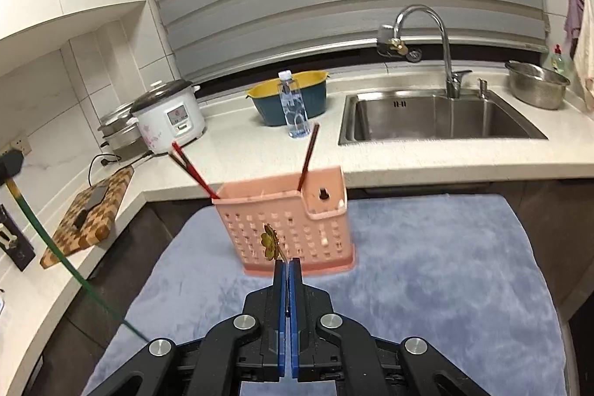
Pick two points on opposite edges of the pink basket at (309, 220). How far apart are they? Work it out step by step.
Physical size ≈ 17.6 cm
Opposite edges: (229, 234), (347, 217)
Apparent size = √((347 − 229)² + (234 − 217)²) = 119 px
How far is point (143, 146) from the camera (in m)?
0.98
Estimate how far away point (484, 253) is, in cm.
32.8
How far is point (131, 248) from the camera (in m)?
0.67
